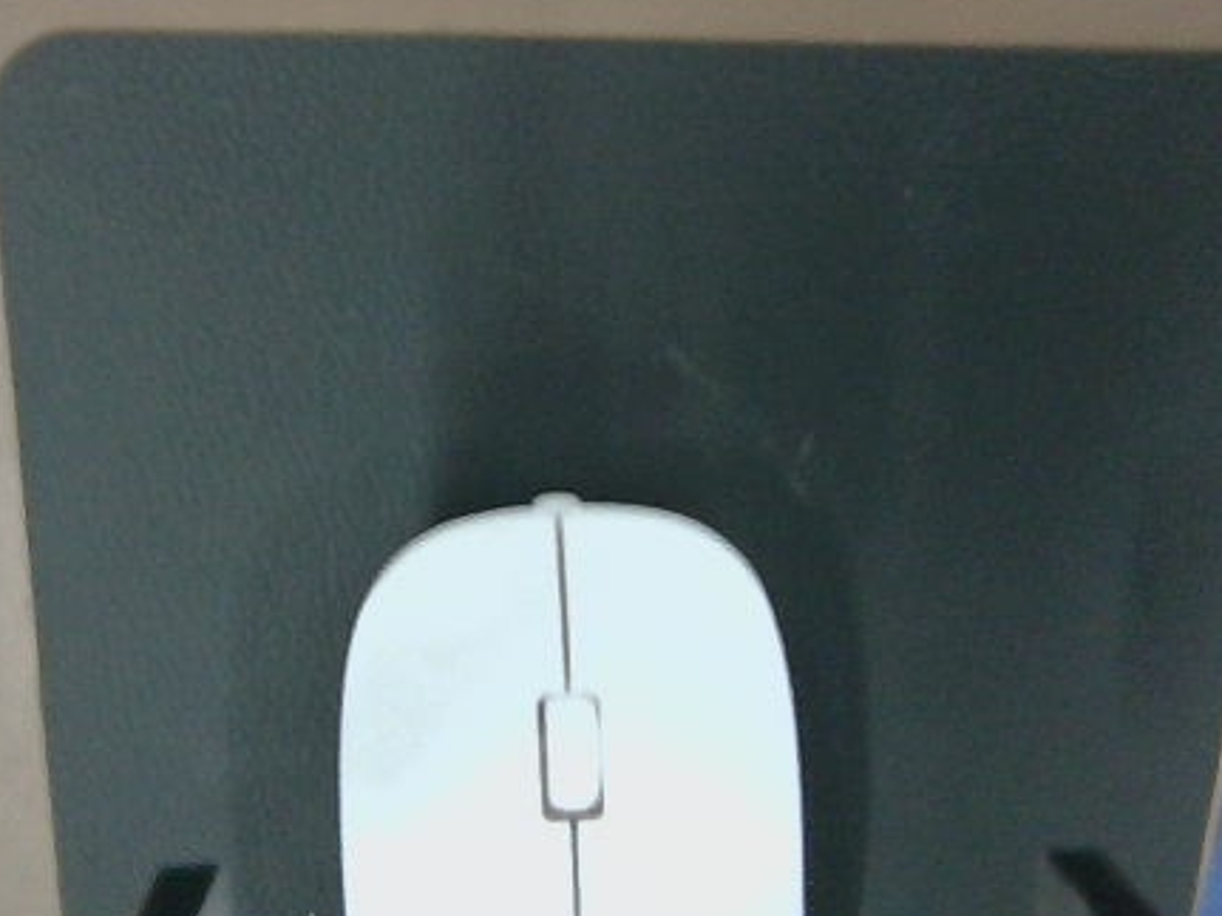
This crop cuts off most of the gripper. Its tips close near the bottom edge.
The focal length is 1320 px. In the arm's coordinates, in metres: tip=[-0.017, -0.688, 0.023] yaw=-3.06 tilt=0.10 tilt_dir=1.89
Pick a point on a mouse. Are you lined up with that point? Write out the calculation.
Mouse: pixel (571, 778)
Spot straight below the gripper: (621, 883)
Error right in the picture ~ -0.006 m
Error up in the picture ~ 0.014 m
Picture right, in the arm's axes = (cos(yaw), sin(yaw)) = (cos(-3.06), sin(-3.06)) = (-0.997, -0.082)
Picture up, in the arm's axes = (-sin(yaw), cos(yaw)) = (0.082, -0.997)
Move = error right * picture right + error up * picture up = -0.006 * (-0.997, -0.082) + 0.014 * (0.082, -0.997) = (0.007, -0.013) m
Target = tip + move = (-0.017, -0.688) + (0.007, -0.013) = (-0.010, -0.701) m
Distance to move = sqrt(0.007**2 + (-0.013)**2) = 0.015 m
Lined up (within 0.02 m)? 0.015 < 0.02, so yes
